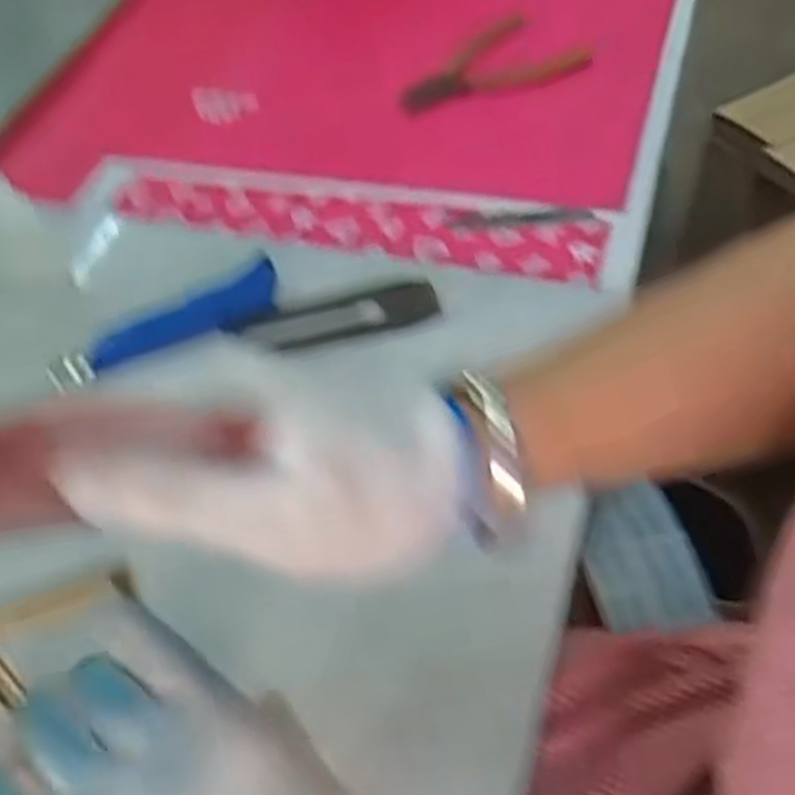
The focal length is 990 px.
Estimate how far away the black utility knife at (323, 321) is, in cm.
61.3
